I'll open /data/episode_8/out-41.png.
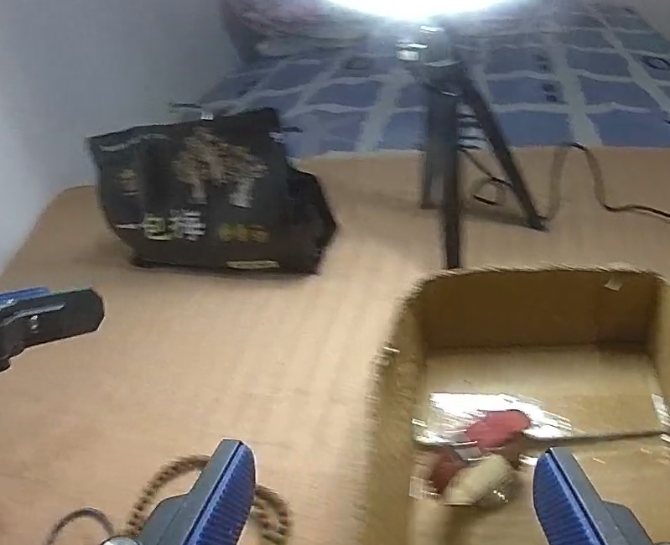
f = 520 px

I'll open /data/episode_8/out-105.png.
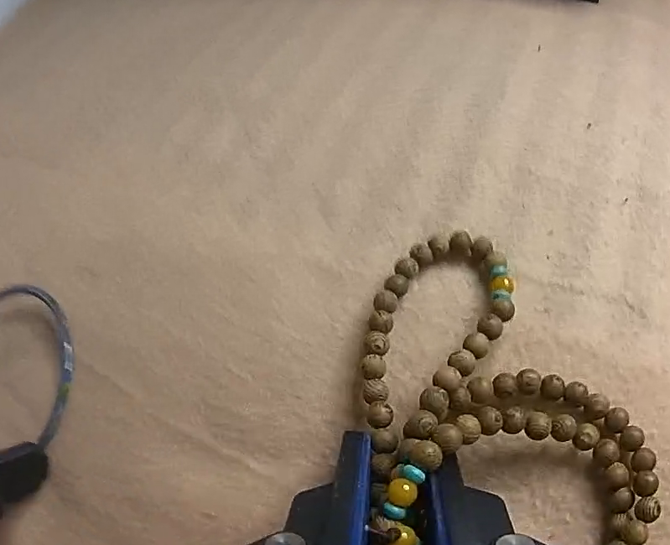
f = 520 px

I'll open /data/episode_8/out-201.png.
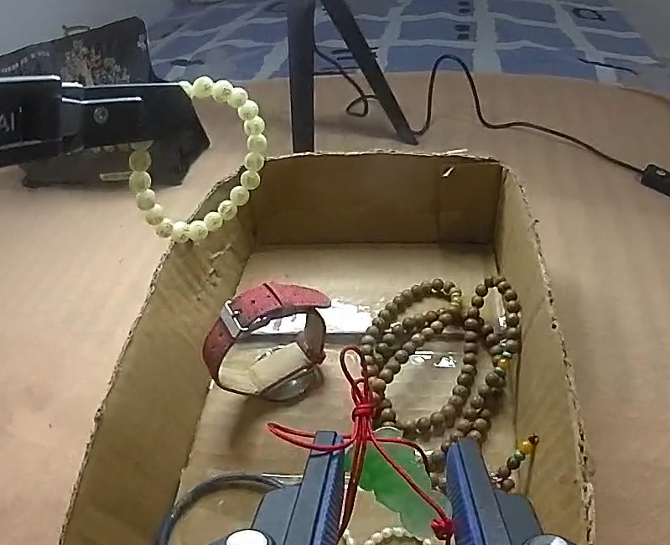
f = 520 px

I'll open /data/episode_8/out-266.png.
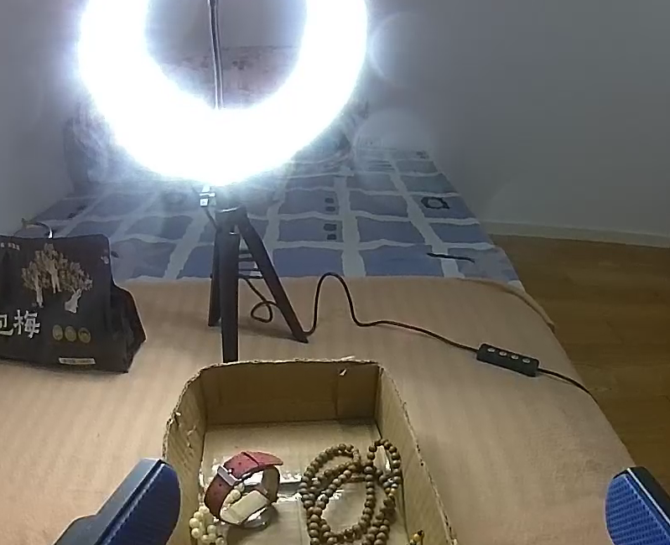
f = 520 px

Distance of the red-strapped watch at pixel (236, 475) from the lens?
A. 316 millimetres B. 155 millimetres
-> A.
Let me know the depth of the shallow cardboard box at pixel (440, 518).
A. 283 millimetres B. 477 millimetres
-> A.
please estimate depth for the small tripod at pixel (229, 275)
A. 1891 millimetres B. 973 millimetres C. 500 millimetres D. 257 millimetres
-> C.
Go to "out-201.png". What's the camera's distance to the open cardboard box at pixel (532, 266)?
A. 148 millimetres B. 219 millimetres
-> B.
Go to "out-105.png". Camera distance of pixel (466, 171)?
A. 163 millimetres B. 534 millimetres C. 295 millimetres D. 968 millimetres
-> A.
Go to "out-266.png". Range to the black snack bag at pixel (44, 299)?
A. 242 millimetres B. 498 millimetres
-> B.
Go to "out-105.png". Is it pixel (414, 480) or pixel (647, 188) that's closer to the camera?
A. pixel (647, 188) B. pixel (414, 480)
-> B.
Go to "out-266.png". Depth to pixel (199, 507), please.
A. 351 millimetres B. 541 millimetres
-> A.
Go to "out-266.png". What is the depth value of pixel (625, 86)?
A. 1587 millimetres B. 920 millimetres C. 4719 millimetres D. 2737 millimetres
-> A.
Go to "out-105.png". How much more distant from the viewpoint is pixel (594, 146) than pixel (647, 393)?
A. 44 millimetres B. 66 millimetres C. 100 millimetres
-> A.
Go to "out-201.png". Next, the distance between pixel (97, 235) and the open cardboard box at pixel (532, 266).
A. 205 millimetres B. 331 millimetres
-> B.
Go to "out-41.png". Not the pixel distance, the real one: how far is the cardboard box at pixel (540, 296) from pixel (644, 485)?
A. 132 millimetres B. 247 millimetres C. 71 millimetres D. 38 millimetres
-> A.
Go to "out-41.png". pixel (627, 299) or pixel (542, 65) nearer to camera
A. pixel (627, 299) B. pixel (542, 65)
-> A.
